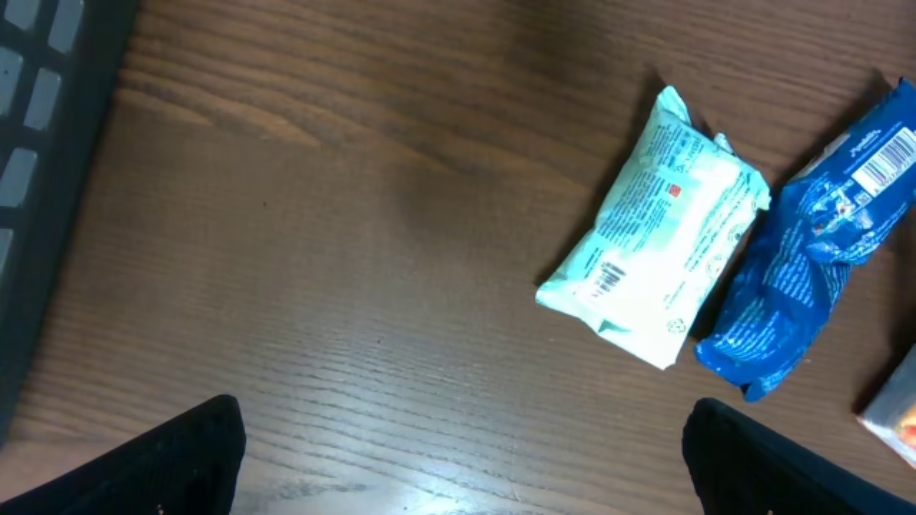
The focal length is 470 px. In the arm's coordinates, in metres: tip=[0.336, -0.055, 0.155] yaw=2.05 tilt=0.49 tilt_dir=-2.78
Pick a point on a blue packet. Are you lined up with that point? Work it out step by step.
Blue packet: at (845, 202)
Where the gripper would land: (441, 328)
Gap right in the image ≈ 0.211 m
Gap up in the image ≈ 0.070 m
Image right, in the arm's axes = (cos(yaw), sin(yaw)) = (cos(2.05), sin(2.05)) = (-0.461, 0.887)
Image up, in the arm's axes = (-sin(yaw), cos(yaw)) = (-0.887, -0.461)
Move = gap right × image right + gap up × image up = 0.211 × (-0.461, 0.887) + 0.070 × (-0.887, -0.461) = (-0.159, 0.155) m
New position = tip + move = (0.336, -0.055) + (-0.159, 0.155) = (0.177, 0.100) m
Distance to move = √((-0.159)² + 0.155²) = 0.222 m
Lined up (within 0.02 m)? 0.222 ≥ 0.02, so no
